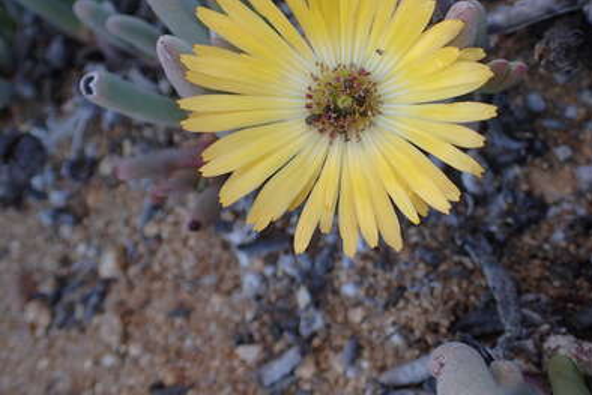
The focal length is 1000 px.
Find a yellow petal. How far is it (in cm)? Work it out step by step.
Position in the image: (236, 102)
Edges: (178, 102), (302, 102)
Span in pixels = 302 − 178 = 124 px
Real span ≈ 1.7 cm
Depth = focal length × real span / span in pixels = 1000 × 1.7 / 124 = 13.7 cm
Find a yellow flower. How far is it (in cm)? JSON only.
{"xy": [335, 98], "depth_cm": 15.0}
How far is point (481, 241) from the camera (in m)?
0.161
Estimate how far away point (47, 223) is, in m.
0.183
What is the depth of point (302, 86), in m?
0.152
